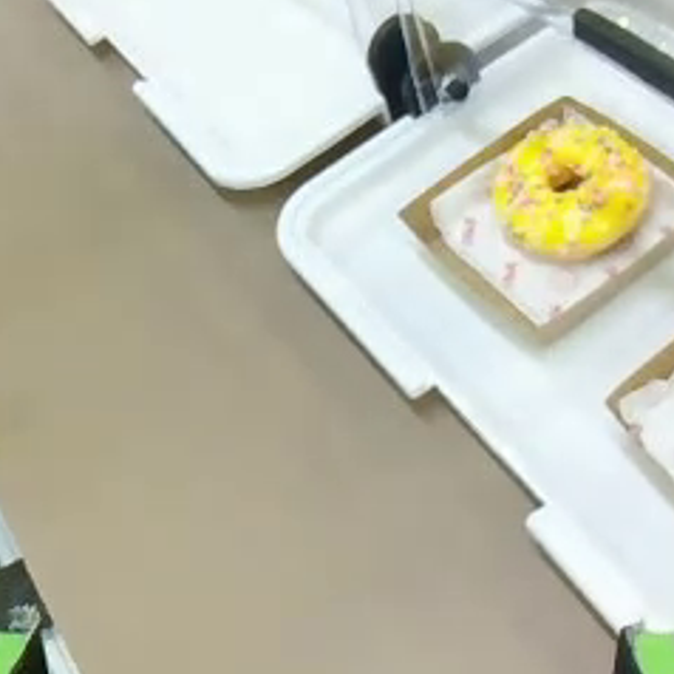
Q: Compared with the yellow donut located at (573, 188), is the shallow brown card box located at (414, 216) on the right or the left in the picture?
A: Left.
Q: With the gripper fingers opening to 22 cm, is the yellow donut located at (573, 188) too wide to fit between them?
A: No.
